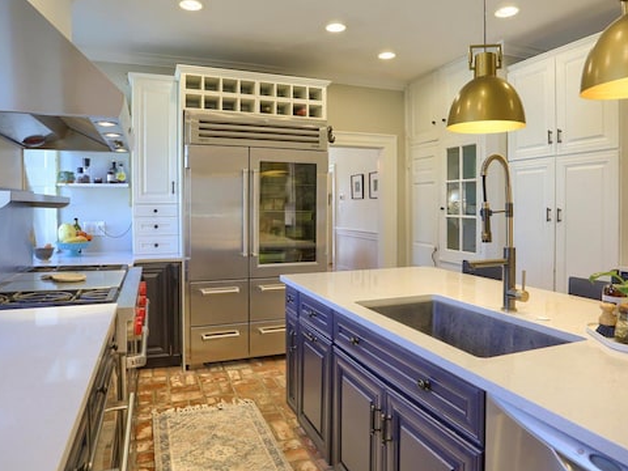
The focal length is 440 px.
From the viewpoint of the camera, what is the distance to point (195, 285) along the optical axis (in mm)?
3444

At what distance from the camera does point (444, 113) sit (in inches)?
164

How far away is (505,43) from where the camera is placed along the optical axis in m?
3.62

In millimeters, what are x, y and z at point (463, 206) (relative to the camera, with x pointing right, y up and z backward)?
(1352, 270, -4011)

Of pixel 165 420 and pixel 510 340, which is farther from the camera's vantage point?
pixel 165 420

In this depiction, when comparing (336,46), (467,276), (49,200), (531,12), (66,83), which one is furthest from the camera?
(336,46)

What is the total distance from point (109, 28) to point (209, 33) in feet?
2.43

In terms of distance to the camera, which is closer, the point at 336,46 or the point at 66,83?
the point at 66,83

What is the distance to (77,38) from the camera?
3360mm

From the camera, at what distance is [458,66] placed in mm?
3966

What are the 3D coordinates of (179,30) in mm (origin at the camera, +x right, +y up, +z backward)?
(-1028, 1567, -3264)

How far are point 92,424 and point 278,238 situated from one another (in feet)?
8.93

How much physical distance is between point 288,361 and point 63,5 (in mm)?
2530

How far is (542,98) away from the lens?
11.0 feet

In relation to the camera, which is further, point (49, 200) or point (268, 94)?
point (268, 94)

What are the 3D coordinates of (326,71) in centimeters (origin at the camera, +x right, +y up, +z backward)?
(12, 162, -428)

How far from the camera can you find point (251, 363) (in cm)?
364

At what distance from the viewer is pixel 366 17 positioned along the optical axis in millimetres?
3119

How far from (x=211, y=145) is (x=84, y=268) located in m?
1.35

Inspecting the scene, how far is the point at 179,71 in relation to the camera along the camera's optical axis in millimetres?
3419

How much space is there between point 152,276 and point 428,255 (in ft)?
8.66

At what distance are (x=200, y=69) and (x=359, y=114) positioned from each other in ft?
5.77

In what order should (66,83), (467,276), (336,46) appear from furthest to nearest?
(336,46)
(467,276)
(66,83)
